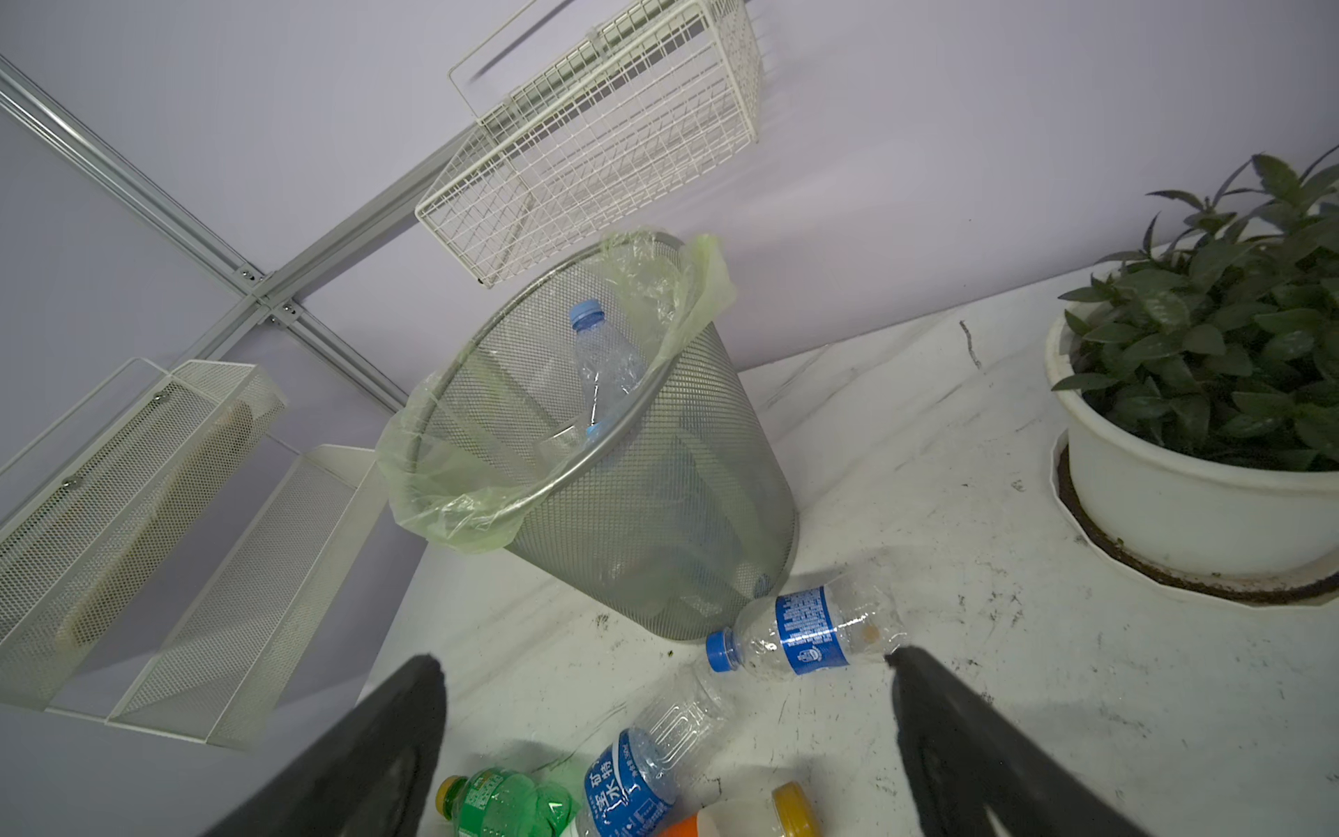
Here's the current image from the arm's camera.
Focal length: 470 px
What's your best estimate of how long the blue-capped bottle near column 830, row 626 is?
Roughly 15.7 cm.
